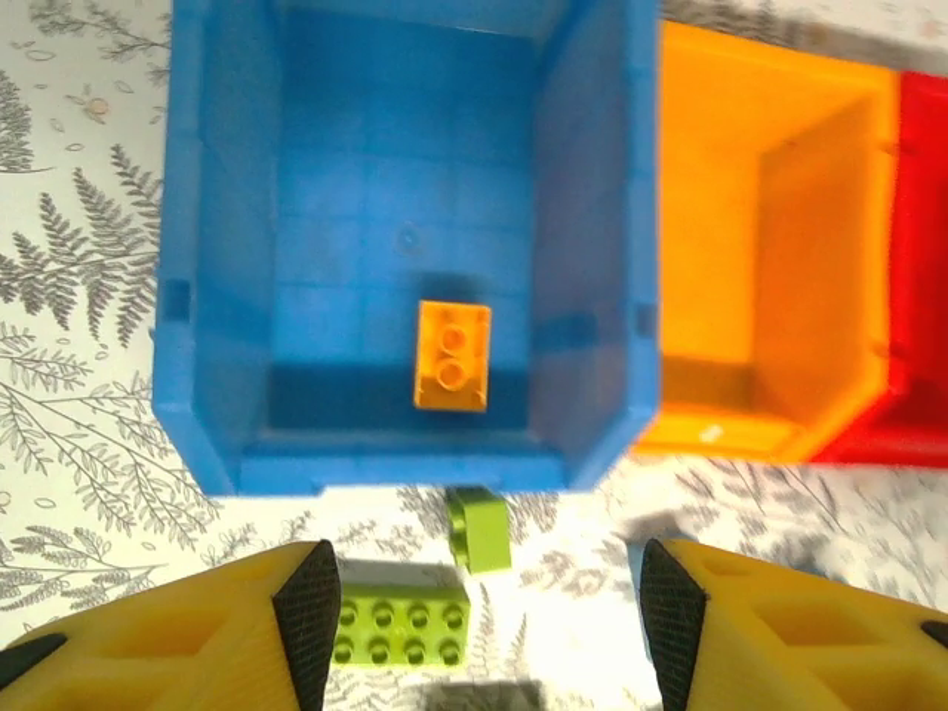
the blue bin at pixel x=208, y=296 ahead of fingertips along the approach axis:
9.3 cm
